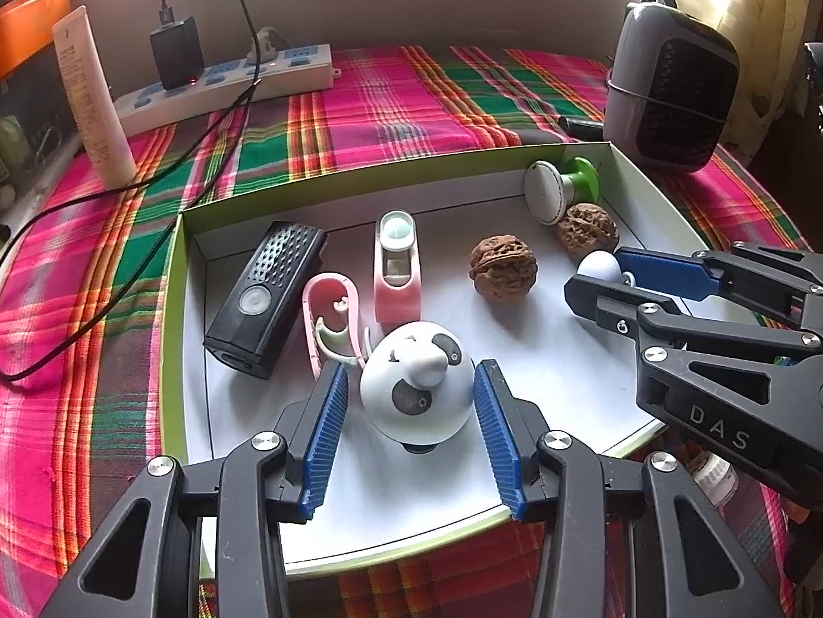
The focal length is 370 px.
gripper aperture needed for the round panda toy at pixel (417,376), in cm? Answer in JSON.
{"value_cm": 3.8}
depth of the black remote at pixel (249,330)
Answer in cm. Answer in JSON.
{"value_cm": 12.0}
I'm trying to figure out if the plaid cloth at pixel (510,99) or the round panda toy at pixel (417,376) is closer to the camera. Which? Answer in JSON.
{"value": "round panda toy"}
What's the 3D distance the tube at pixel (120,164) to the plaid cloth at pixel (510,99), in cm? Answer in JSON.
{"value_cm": 33.1}
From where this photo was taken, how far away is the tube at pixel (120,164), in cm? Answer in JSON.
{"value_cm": 20.1}
